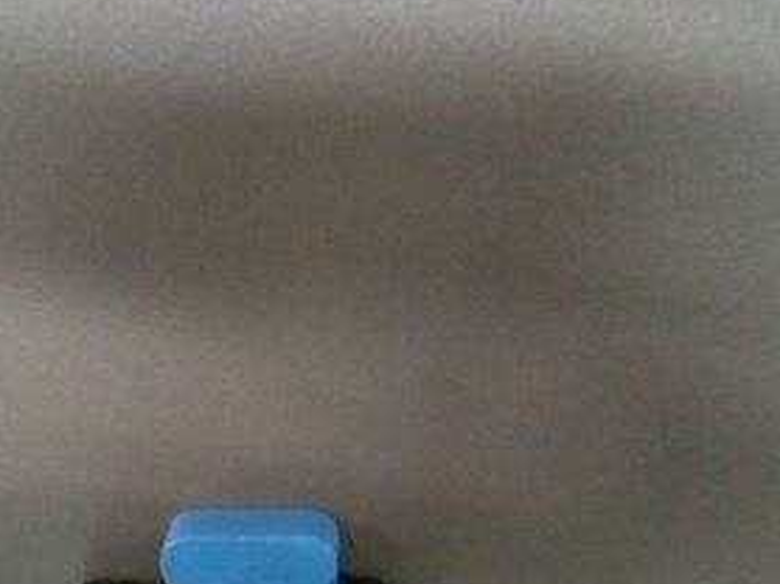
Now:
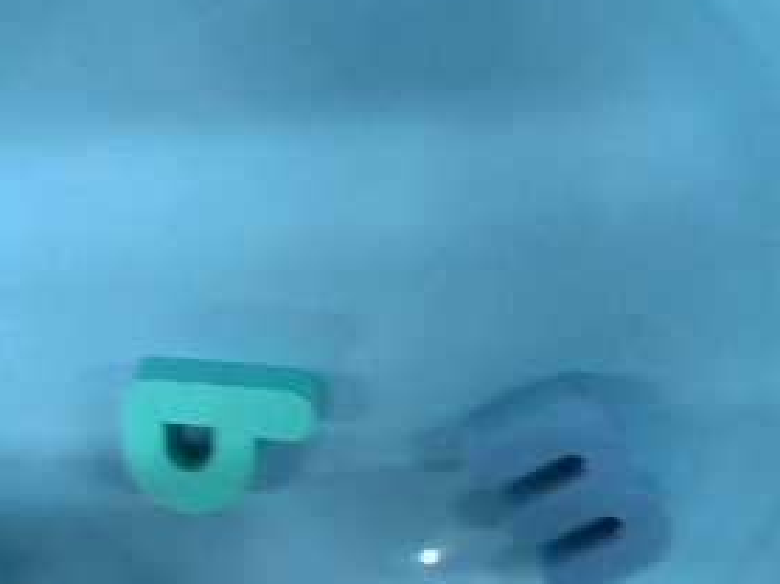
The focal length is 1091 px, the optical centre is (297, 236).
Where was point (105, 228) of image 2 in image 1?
out of view
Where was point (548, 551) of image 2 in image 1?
out of view
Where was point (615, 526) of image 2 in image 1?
out of view
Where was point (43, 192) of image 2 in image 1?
out of view
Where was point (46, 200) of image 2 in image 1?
out of view
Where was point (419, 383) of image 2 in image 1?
out of view
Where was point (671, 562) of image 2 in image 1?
out of view
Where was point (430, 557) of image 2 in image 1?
out of view
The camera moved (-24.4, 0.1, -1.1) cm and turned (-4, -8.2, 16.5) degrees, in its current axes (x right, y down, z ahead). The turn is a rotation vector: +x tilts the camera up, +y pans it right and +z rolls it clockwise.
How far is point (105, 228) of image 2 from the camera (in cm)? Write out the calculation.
Same point in image 1: out of view, so can't triangulate
Depth by eye ≈ 17.0 cm
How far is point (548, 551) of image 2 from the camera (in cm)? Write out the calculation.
Same point in image 1: out of view, so can't triangulate
Depth by eye ≈ 18.1 cm
